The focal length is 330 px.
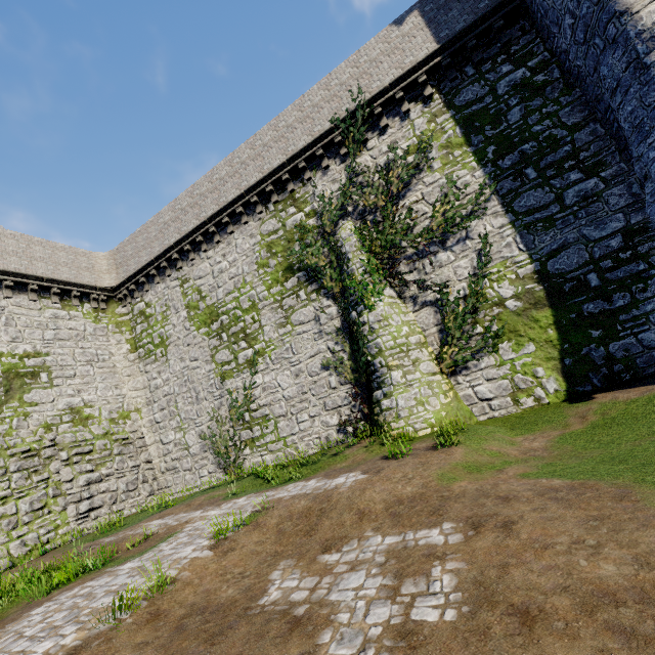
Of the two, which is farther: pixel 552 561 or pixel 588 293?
pixel 588 293

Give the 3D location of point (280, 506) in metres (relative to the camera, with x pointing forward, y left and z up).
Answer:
(8.55, 1.22, -4.66)

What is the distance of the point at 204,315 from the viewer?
17891mm

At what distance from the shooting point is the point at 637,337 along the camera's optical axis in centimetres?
1006

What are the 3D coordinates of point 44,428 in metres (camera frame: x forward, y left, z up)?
(15.35, 13.26, -4.73)

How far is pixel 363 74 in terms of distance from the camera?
560 inches

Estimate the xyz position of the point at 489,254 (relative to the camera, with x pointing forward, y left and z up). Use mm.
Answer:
(12016, -5951, 2685)

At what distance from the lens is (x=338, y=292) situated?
14195mm

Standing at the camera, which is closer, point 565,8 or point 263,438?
point 565,8

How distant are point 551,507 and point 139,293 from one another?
2208cm

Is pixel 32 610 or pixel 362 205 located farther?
pixel 362 205

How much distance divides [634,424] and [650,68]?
29.0 feet

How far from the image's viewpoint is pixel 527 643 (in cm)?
295

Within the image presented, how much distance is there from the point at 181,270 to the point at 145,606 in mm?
16428

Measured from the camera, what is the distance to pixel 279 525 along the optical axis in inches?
303

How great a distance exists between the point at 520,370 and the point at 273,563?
31.8ft

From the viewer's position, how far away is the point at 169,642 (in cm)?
464

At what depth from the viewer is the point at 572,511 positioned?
484cm

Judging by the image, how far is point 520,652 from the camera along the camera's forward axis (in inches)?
114

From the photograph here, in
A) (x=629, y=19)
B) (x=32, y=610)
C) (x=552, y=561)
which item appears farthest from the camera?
(x=629, y=19)

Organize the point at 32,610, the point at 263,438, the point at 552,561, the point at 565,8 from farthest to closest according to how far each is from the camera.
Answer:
the point at 263,438 → the point at 565,8 → the point at 32,610 → the point at 552,561

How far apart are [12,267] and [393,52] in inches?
812

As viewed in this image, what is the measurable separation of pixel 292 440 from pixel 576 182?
1472 cm
